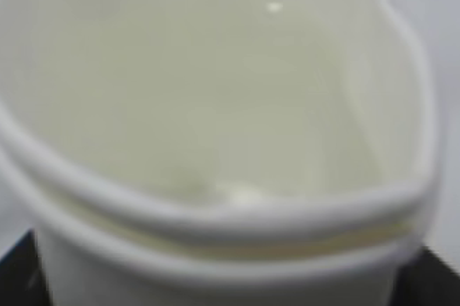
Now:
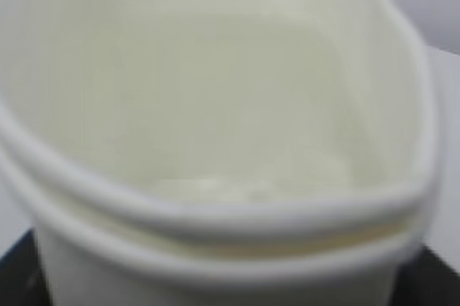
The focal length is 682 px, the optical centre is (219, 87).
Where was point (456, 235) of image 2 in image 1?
out of view
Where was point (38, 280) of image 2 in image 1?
on the gripper
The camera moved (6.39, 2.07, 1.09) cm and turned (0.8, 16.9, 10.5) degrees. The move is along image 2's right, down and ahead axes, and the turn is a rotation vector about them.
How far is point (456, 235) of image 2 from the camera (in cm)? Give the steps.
In image 1: out of view, so can't triangulate
Depth ~ 21.7 cm
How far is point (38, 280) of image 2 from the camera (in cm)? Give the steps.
In image 1: it moves with the camera, so can't triangulate
Depth ~ 8.8 cm
